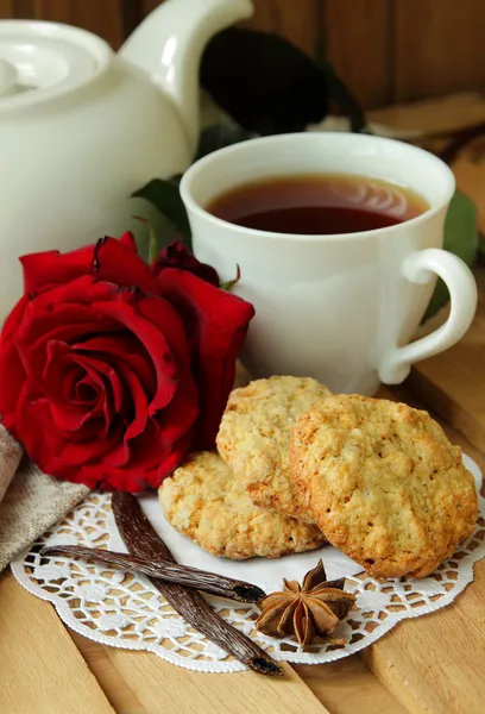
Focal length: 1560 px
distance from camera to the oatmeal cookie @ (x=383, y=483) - 17.4 inches
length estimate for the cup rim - 3.6 inches
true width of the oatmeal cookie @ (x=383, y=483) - 2.2 inches
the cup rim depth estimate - 18.9 inches
